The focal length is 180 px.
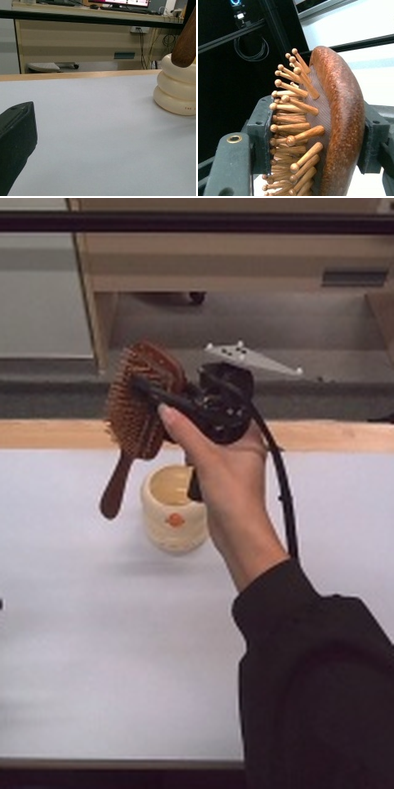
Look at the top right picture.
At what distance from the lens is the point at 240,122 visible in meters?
1.35

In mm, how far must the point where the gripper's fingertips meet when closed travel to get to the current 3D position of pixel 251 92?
1330

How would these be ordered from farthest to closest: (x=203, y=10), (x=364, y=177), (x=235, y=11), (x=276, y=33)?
(x=276, y=33)
(x=235, y=11)
(x=203, y=10)
(x=364, y=177)

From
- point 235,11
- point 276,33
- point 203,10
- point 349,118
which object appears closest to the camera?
point 349,118

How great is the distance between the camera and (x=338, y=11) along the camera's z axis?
1251 millimetres

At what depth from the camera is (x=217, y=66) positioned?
3.954 feet

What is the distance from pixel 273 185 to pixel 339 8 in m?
1.36

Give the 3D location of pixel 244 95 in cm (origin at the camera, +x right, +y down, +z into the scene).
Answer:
(-39.2, -1.6, 136.0)

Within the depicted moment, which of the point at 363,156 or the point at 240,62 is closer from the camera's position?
the point at 363,156

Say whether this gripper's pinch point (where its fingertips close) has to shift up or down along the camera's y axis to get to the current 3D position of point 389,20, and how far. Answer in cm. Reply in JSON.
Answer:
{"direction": "up", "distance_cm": 48.6}

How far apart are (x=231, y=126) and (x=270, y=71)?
52.8 centimetres

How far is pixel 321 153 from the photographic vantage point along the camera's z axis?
0.08 m

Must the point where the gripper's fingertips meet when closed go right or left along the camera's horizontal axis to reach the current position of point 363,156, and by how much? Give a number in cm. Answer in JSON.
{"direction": "right", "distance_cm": 2.4}

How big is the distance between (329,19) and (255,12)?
552 mm

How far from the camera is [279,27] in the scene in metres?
1.32

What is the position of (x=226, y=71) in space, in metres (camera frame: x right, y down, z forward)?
(-0.495, -0.188, 1.249)

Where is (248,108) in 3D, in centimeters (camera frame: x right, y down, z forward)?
(-37.4, 8.6, 138.7)

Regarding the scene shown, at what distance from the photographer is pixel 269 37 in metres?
1.40

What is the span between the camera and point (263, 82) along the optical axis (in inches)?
57.12

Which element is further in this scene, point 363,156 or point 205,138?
point 205,138

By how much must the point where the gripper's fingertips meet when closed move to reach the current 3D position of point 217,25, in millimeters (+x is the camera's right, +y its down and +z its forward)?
(-534, -489, 1060)

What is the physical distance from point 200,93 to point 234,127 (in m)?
0.35

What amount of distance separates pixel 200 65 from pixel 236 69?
248 mm

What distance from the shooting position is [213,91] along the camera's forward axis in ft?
3.92

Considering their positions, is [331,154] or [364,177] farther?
[364,177]

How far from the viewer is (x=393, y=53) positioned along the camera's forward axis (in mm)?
1199

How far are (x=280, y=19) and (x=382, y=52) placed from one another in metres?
0.77
